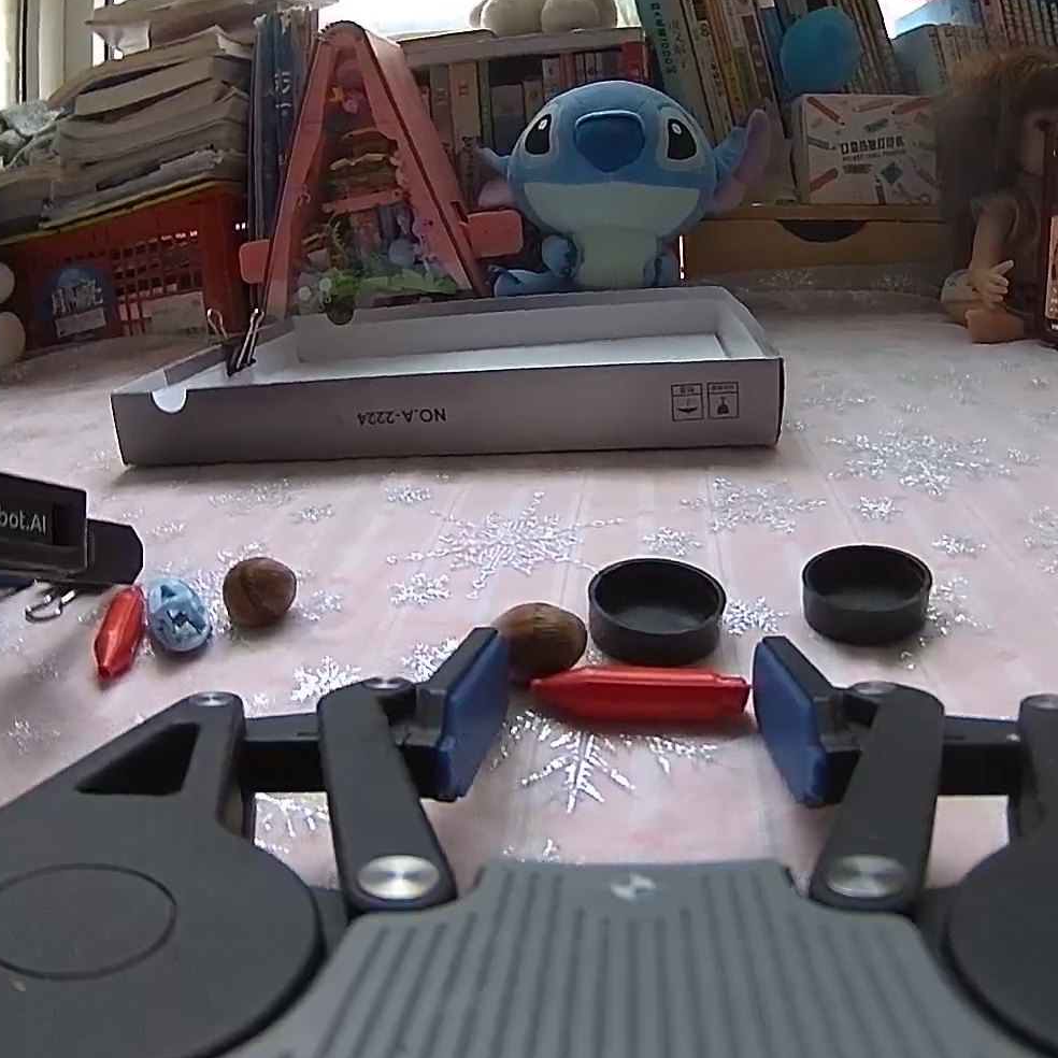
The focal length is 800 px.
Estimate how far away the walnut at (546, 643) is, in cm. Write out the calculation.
Real size ≈ 1.6 cm
Edge pixels: (531, 603), (558, 673)
Apparent size = sqrt((558 - 531)^2 + (673 - 603)^2) = 75 px
Depth = focal length * real size / apparent size = 800 * 1.6 / 75 = 17.1 cm
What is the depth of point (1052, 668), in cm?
16.8
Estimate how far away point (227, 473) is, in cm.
31.3
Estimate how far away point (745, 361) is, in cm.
31.0
